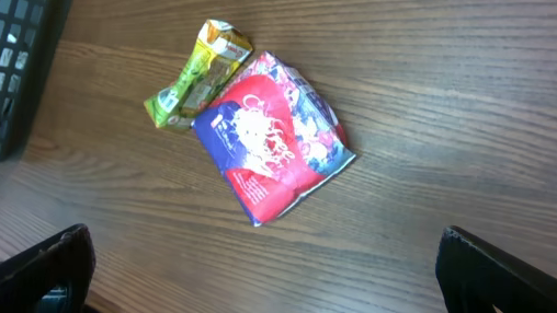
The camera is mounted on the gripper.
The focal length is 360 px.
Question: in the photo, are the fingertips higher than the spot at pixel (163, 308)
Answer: Yes.

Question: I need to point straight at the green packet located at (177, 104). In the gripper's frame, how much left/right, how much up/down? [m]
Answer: 0.097 m left, 0.081 m down.

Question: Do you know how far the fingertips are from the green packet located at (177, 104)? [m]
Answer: About 0.314 m.

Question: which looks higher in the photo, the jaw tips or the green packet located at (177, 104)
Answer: The green packet located at (177, 104).

